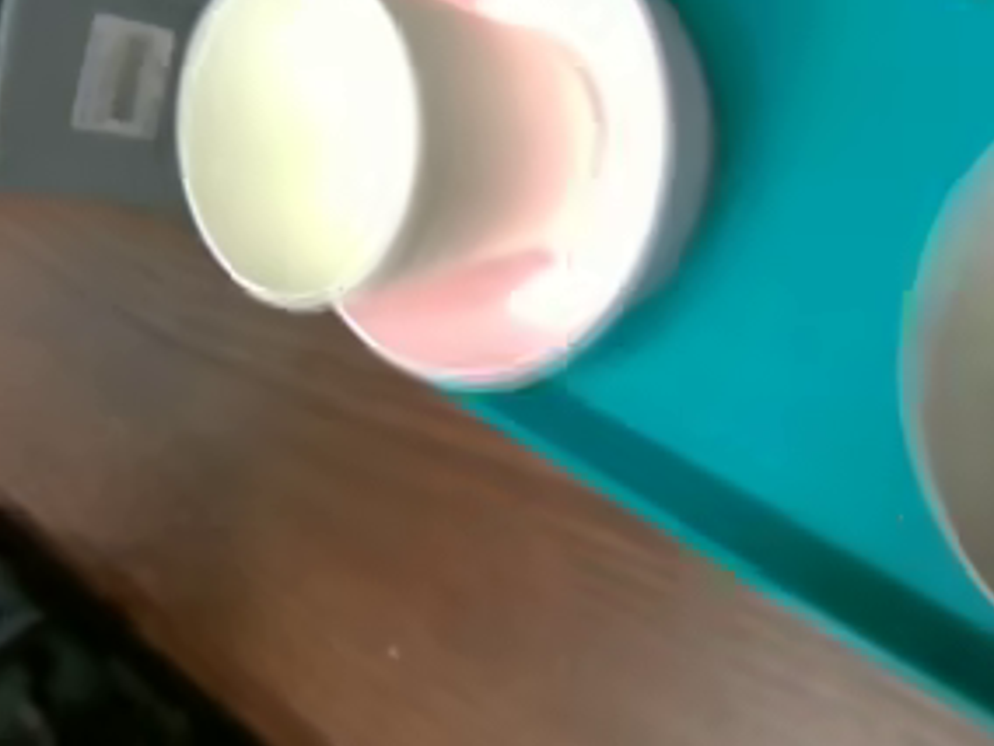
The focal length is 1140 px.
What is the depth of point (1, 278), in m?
0.490
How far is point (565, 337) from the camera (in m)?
0.263
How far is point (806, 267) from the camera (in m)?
0.275
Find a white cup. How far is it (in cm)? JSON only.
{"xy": [383, 113], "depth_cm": 23.2}
